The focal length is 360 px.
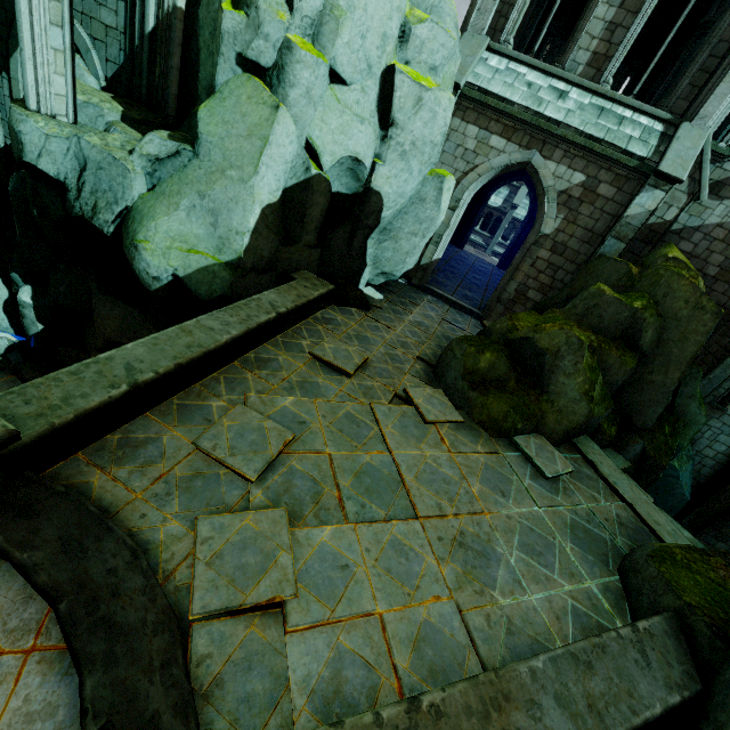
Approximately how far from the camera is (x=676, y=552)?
562cm

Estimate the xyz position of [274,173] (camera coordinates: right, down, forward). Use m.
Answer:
(-1.92, -4.04, 7.73)

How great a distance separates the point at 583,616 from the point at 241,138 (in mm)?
9999

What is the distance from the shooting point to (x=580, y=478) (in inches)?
303

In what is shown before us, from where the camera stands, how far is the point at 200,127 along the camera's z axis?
7.46 metres

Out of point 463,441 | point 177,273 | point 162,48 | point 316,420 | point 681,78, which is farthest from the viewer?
point 681,78

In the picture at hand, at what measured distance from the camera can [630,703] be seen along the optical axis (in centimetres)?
365

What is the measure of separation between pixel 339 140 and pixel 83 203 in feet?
20.5

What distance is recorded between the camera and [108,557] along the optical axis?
11.6 ft

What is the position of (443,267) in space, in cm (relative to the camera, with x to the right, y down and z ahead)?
(382, -476, 1783)

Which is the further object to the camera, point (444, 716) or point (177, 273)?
point (177, 273)

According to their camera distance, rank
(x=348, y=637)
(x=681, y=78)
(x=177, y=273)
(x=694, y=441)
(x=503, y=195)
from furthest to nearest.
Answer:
(x=503, y=195) → (x=694, y=441) → (x=681, y=78) → (x=177, y=273) → (x=348, y=637)

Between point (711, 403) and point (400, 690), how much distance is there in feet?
48.9

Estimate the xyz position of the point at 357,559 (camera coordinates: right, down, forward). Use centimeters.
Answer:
(-9, 237, 445)

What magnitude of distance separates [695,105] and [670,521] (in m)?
11.1

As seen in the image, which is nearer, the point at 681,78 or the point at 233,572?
the point at 233,572

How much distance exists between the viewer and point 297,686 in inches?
131

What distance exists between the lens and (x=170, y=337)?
5473mm

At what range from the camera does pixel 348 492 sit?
5.25m

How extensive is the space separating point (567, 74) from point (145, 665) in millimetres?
15610

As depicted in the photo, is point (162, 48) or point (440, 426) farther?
point (162, 48)

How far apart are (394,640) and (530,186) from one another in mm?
23305

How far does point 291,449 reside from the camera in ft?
18.0
